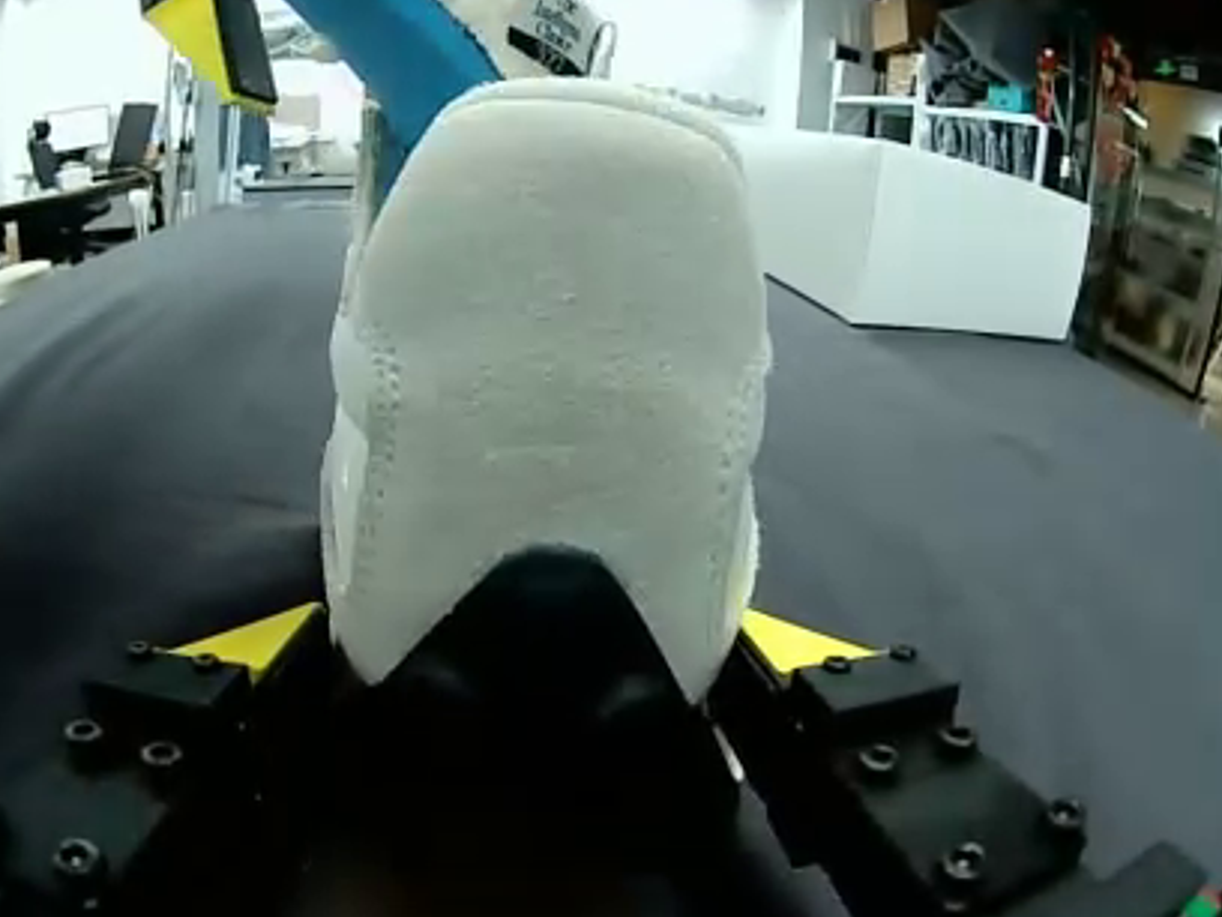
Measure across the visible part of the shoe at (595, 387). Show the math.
Real span ≈ 5.5 cm
Endpoints: (334, 372), (764, 398)
Span in the image = √((764 − 334)² + (398 − 372)²) = 431 px
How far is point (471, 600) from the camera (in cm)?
7.8
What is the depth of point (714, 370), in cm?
7.3
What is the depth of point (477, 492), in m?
0.075
